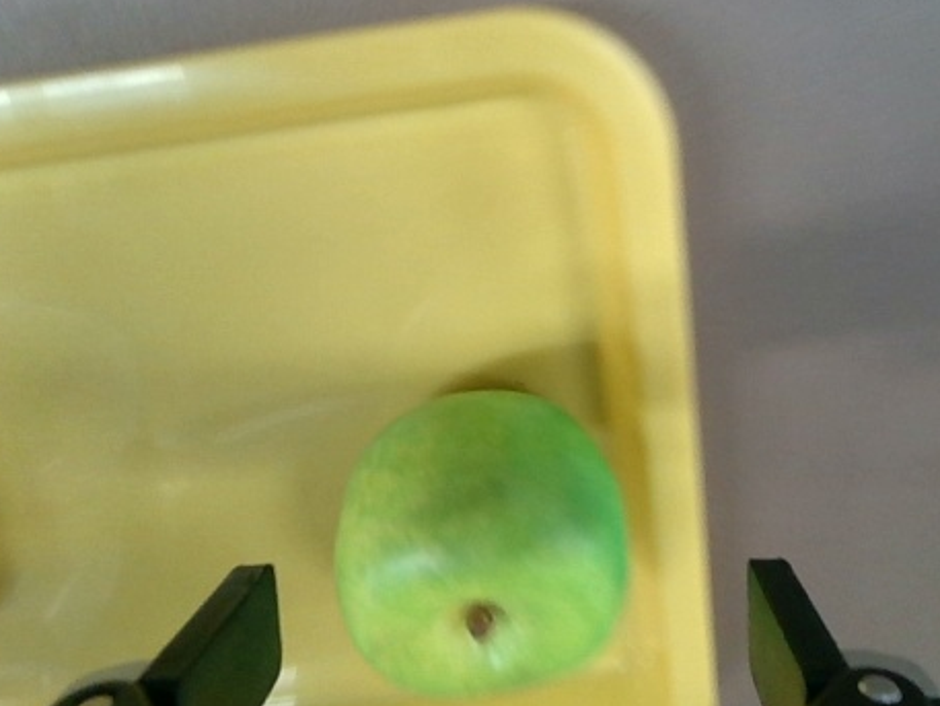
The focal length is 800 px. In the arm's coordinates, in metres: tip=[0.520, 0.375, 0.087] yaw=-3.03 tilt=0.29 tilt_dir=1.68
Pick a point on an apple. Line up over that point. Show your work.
Apple: at (484, 542)
Going straight down, the gripper lands at: (524, 410)
Offset right in the picture ≈ -0.009 m
Offset up in the picture ≈ -0.015 m
Picture right, in the arm's axes = (cos(yaw), sin(yaw)) = (cos(-3.03), sin(-3.03)) = (-0.994, -0.111)
Picture up, in the arm's axes = (-sin(yaw), cos(yaw)) = (0.111, -0.994)
Move = offset right × picture right + offset up × picture up = -0.009 × (-0.994, -0.111) + (-0.015) × (0.111, -0.994) = (0.007, 0.016) m
Target = tip + move = (0.520, 0.375) + (0.007, 0.016) = (0.527, 0.391) m
Length of the move = √(0.007² + 0.016²) = 0.017 m
Lined up before the move (within 0.02 m)? 0.017 < 0.02, so yes
